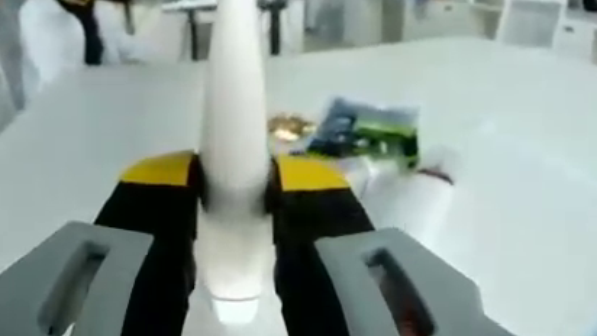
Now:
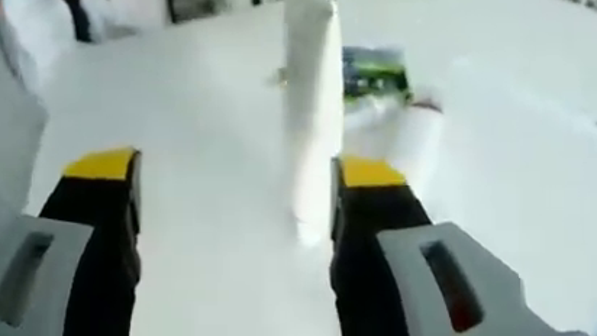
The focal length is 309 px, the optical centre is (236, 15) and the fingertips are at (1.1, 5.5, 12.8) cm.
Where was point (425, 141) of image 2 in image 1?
[429, 211]
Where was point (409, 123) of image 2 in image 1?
[410, 192]
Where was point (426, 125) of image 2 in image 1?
[433, 195]
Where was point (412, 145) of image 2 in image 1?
[412, 214]
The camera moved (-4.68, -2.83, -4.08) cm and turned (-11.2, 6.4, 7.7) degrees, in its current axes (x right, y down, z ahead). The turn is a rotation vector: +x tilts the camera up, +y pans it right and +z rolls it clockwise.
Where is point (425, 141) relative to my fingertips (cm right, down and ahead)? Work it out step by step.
In image 1: (429, 211)
Lens distortion: large, but it mostly cancels out here
Without the rotation = (429, 211) rotated by (11.2, -6.4, -7.7) degrees = (387, 106)
Shift in x = 387 - 425 = -38 px
Pixels from centre = 387 - 236 = 151 px
Depth = (focal length * move right - pixels from centre * move ahead) / shift = (309 * (-4.68) - 151 * (-4.08)) / (-38) = (-1446.12 - (-616.08)) / (-38) = -830.04 / (-38) = 21.8 cm
Right of the camera: about 16.5 cm
Down from the camera: about 11.0 cm
Offset = (right, down, depth) - fingertips = (16.5, 11.0, 21.8) - (1.1, 5.5, 12.8) = (15.4, 5.5, 9.0) cm
If I closed now, would that point be between the fingertips? no
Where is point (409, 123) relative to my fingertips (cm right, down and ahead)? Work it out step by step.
In image 1: (410, 192)
Lens distortion: large, but it mostly cancels out here
Without the rotation = (410, 192) rotated by (11.2, -6.4, -7.7) degrees = (371, 93)
Shift in x = 371 - 409 = -38 px
Pixels from centre = 371 - 236 = 135 px
Depth = (focal length * move right - pixels from centre * move ahead) / shift = (309 * (-4.68) - 135 * (-4.08)) / (-38) = (-1446.12 - (-550.8)) / (-38) = -895.32 / (-38) = 23.6 cm
Right of the camera: about 15.6 cm
Down from the camera: about 9.9 cm
Offset = (right, down, depth) - fingertips = (15.6, 9.9, 23.6) - (1.1, 5.5, 12.8) = (14.5, 4.4, 10.8) cm
If I closed now, would that point be between the fingertips? no
